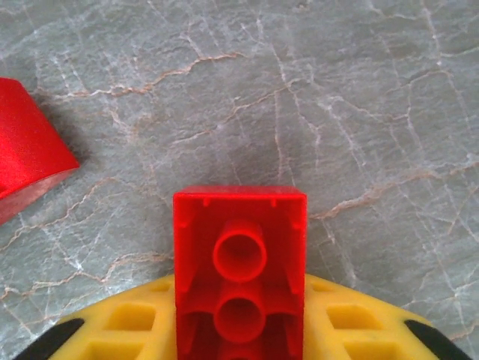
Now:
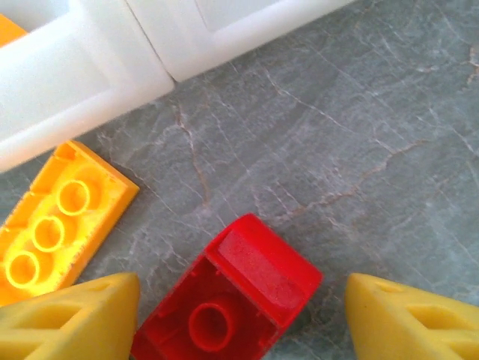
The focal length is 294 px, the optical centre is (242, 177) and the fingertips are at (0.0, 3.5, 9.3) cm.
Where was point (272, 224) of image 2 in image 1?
[49, 102]
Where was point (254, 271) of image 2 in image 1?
out of view
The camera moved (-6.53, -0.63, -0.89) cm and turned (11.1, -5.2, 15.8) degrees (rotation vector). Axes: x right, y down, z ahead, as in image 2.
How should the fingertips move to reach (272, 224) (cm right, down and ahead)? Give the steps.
Same point in image 1: (49, 102)
Lens distortion: small
With the camera's turn undone = (49, 102) rotated by (-11.1, 5.2, -15.8) degrees = (83, 210)
Disparity in x = 83 - 272 = -189 px
Pixels from centre = 83 - 242 = -159 px
Depth = (focal length * move right - pixels from centre * move ahead) / disparity = (294 * (-6.53) - (-159) * (-0.89)) / (-189) = (-1919.82 - 141.51) / (-189) = -2061.33 / (-189) = 10.9 cm
Right of the camera = (x - centre x) * depth / focal length = (272 - 242) * 10.9 / 294 = 1.1 cm
Down from the camera = (y - centre y) * depth / focal length = (224 - 177) * 10.9 / 294 = 1.7 cm
Offset = (right, down, depth) - fingertips = (1.1, 1.7, 10.9) - (0.0, 3.5, 9.3) = (1.1, -1.8, 1.6) cm
Would closing now pinch that exact spot? no
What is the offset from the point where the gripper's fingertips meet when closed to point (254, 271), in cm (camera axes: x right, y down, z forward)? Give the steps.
Same point in image 1: out of view, so can't triangulate
Estimated depth: about 8.2 cm
Right of the camera = (x - centre x) * depth / focal length = (254 - 242) * 8.2 / 294 = 0.3 cm
Down from the camera = (y - centre y) * depth / focal length = (271 - 177) * 8.2 / 294 = 2.6 cm
Offset = (right, down, depth) - fingertips = (0.3, 2.6, 8.2) - (0.0, 3.5, 9.3) = (0.3, -0.9, -1.1) cm
Would closing now pinch that exact spot? maybe
